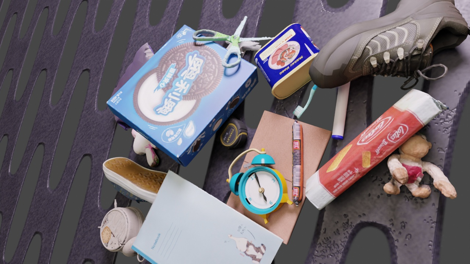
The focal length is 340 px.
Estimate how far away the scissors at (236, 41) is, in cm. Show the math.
Edges: (192, 35), (272, 38)
Actual span across the line of sight ≈ 16.0 cm
Span in the image = sqrt((272 - 192)^2 + (38 - 35)^2) = 80 px
Distance from the camera = focal length * actual span / span in the image = 340 * 16.0 / 80 = 68.0 cm
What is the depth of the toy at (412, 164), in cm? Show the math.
Edges: (383, 189), (455, 189)
Actual span across the line of sight ≈ 10.3 cm
Span in the image = 455 - 383 = 72 px
Distance from the camera = focal length * actual span / span in the image = 340 * 10.3 / 72 = 48.6 cm
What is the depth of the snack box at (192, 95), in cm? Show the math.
Edges: (225, 48), (146, 139)
Actual span across the line of sight ≈ 24.1 cm
Span in the image = sqrt((225 - 146)^2 + (139 - 48)^2) = 121 px
Distance from the camera = focal length * actual span / span in the image = 340 * 24.1 / 121 = 67.7 cm
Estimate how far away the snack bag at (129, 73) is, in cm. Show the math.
Edges: (146, 42), (119, 125)
Actual span across the line of sight ≈ 21.2 cm
Span in the image = sqrt((146 - 119)^2 + (125 - 42)^2) = 87 px
Distance from the camera = focal length * actual span / span in the image = 340 * 21.2 / 87 = 82.9 cm
